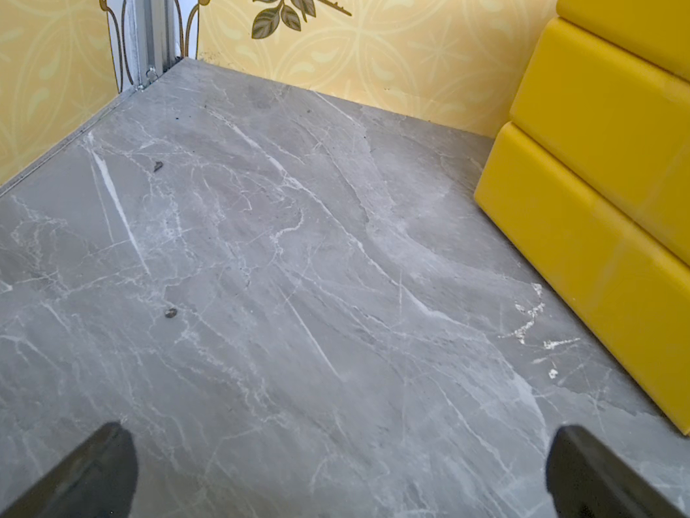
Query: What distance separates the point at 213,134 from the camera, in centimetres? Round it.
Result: about 38 cm
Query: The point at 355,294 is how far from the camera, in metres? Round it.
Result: about 0.29 m
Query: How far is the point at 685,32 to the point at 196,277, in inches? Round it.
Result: about 12 in
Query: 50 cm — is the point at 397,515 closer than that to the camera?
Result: yes
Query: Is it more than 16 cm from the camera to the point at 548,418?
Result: yes
